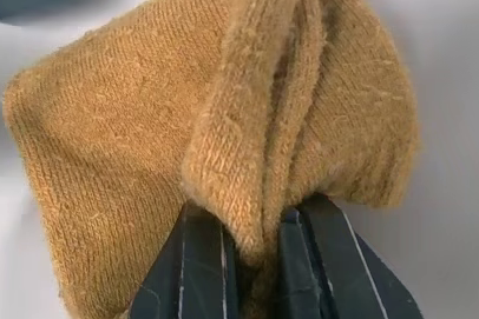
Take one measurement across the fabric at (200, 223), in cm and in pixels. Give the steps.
Physical span: about 7.8 cm
Opposite edges: (67, 309), (410, 89)
Apparent span = sqrt((410 - 67)^2 + (309 - 89)^2) = 407 px
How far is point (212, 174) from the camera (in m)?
0.069
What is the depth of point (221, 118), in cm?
7.0
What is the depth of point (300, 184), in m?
0.074
